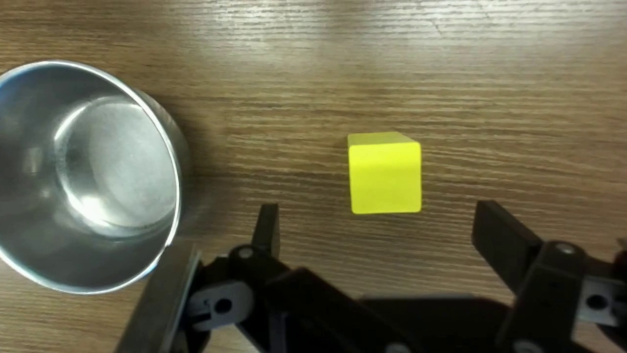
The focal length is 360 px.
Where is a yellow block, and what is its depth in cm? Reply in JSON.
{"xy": [385, 179], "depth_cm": 14.9}
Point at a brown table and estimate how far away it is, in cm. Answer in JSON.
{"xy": [294, 122], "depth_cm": 21.1}
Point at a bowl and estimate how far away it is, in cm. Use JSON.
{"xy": [93, 177], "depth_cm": 22.8}
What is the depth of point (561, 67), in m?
0.192
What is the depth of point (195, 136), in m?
0.218
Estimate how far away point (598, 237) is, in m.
0.207
